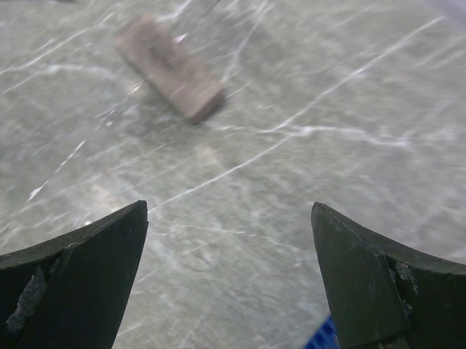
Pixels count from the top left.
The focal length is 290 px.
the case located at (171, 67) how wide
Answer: 66 millimeters.
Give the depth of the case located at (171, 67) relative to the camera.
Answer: 383 millimeters.
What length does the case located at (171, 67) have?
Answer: 168 millimeters.
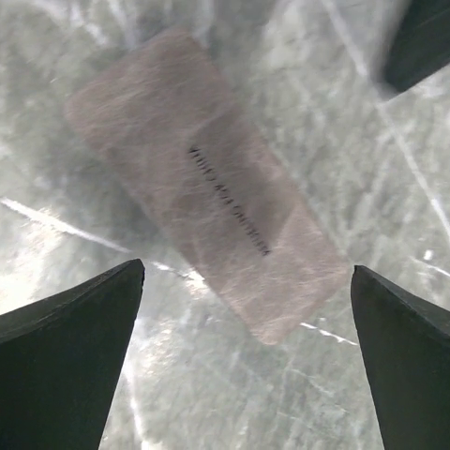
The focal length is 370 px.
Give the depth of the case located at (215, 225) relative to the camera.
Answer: 179 millimeters.
